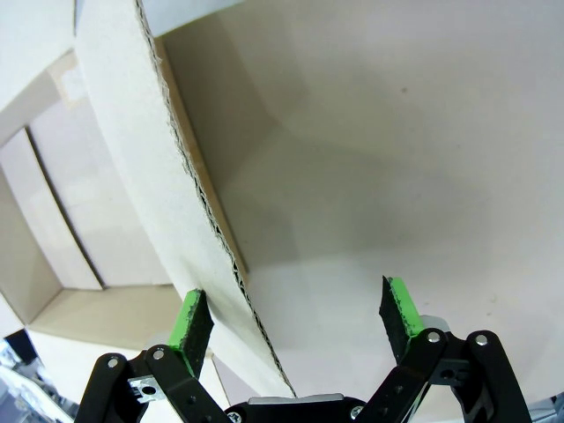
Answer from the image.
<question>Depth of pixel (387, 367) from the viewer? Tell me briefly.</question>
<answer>14.4 in, roughly.</answer>
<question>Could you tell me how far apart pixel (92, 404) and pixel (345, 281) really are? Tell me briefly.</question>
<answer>Somewhere around 10.6 in.</answer>
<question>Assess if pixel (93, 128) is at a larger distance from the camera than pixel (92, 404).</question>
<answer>Yes.</answer>
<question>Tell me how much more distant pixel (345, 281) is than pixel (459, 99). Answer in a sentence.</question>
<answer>Depth difference is 4.0 in.</answer>
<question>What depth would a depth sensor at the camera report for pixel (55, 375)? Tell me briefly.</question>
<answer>Somewhere near 13.8 in.</answer>
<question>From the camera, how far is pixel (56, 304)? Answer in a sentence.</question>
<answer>The camera is 15.4 in from pixel (56, 304).</answer>
